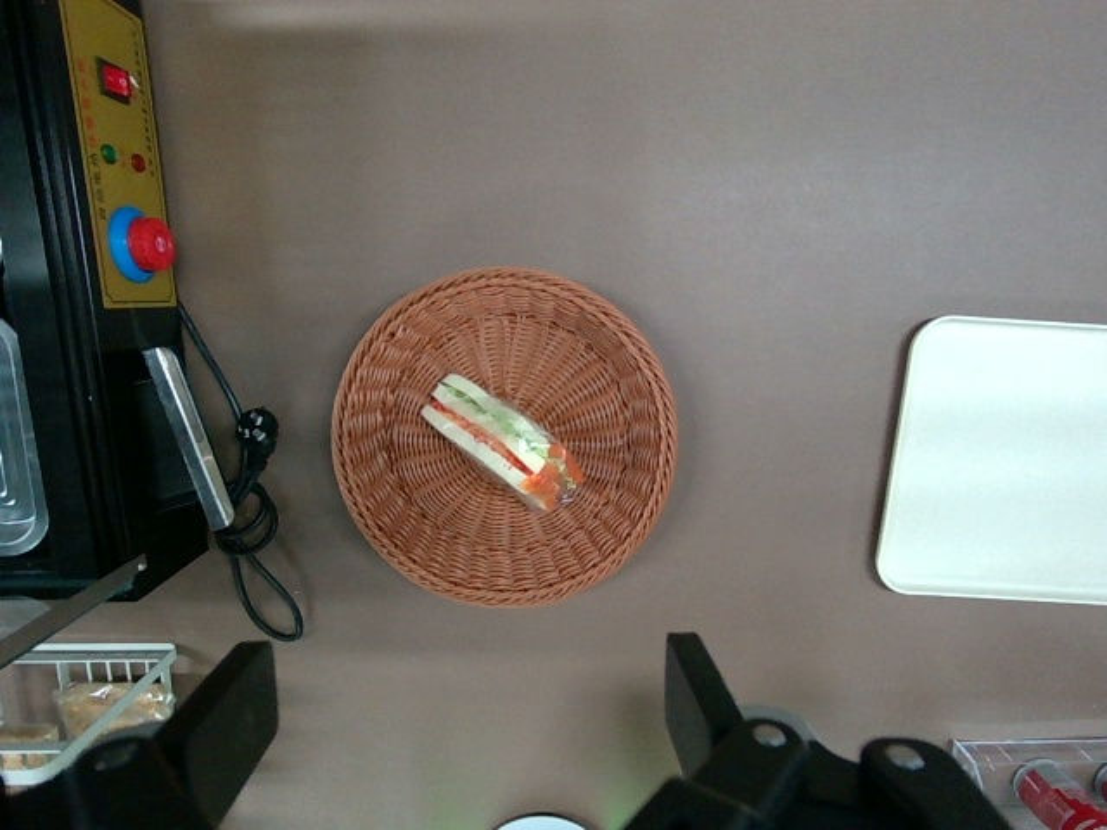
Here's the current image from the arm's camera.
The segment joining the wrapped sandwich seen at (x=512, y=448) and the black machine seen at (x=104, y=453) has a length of 301 mm.
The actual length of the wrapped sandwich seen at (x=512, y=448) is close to 151 mm.
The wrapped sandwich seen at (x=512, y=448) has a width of 56 mm.
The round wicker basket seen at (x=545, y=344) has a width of 288 mm.
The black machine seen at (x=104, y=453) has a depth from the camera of 485 mm.
